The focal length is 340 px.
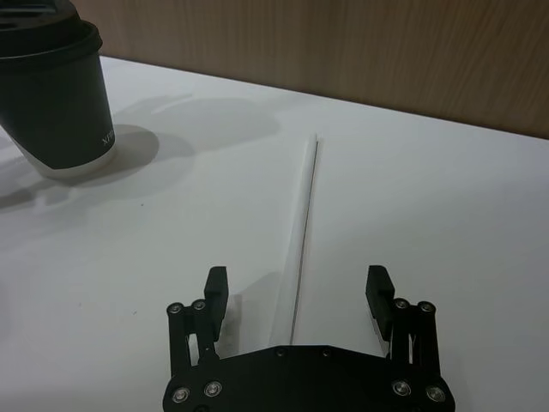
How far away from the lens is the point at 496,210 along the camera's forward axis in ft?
0.758

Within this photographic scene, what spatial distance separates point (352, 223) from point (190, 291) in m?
0.109

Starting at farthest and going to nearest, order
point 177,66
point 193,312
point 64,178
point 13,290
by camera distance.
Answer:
point 177,66 > point 64,178 > point 13,290 > point 193,312

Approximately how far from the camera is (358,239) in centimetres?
21.1

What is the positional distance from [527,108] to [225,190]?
0.265 metres

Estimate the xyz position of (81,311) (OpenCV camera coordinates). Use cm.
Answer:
(-10.1, 5.5, 17.6)

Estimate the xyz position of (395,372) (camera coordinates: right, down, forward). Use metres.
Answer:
(0.038, 0.051, 0.103)

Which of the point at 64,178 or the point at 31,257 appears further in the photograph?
the point at 64,178

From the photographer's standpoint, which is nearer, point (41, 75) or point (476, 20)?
point (41, 75)

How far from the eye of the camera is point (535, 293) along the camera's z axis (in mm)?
188

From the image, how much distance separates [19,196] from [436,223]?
11.31 inches

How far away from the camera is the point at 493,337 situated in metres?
0.169

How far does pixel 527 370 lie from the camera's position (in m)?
0.158

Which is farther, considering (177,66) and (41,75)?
(177,66)

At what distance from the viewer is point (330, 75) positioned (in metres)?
0.334

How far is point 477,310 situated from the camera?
17.9cm

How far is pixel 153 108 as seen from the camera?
329 millimetres

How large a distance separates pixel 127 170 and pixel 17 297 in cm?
11.2

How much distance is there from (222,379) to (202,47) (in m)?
0.355

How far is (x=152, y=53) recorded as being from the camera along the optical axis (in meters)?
0.399

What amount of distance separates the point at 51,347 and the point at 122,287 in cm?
4.1

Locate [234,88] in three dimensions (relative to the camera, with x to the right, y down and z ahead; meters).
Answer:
(-0.041, -0.125, 0.360)

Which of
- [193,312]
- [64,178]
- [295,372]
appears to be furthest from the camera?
[64,178]
